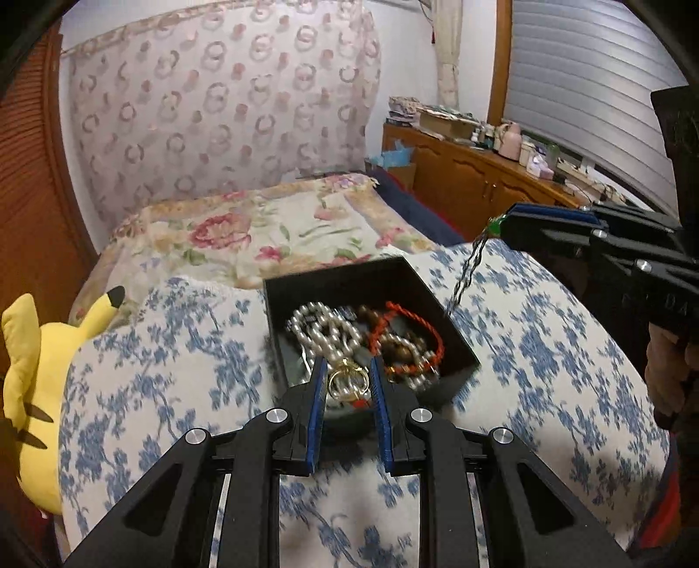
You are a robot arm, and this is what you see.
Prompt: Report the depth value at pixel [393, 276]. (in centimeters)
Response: About 25.0 centimeters.

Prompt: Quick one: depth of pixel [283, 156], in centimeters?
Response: 175.8 centimeters.

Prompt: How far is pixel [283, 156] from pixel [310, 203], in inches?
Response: That's roughly 38.4 inches.

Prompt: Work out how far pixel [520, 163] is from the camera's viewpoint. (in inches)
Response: The depth is 47.8 inches.

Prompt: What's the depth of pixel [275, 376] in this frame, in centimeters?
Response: It's 21.2 centimeters away.

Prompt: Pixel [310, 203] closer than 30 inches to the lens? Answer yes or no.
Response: no

